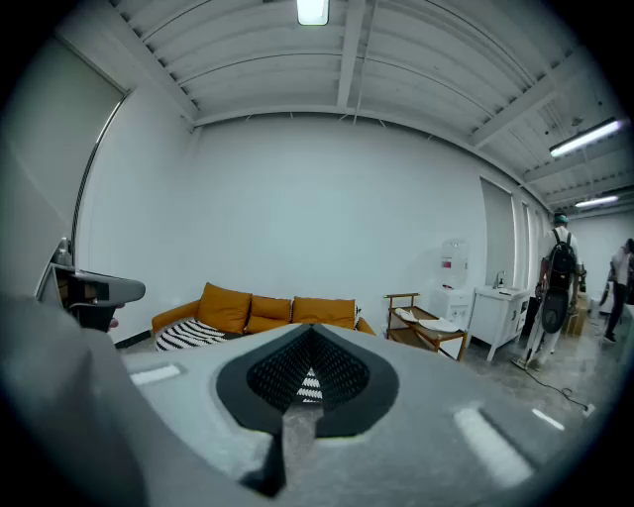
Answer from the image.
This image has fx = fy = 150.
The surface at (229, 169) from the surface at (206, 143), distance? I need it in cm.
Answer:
I get 67.7 cm.
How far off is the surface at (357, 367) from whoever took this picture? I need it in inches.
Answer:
Approximately 2.5 in.
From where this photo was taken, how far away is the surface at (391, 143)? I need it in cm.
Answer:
I'd say 141.7 cm.
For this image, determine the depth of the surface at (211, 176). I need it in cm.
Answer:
Depth: 142.8 cm.
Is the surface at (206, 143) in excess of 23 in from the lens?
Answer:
yes
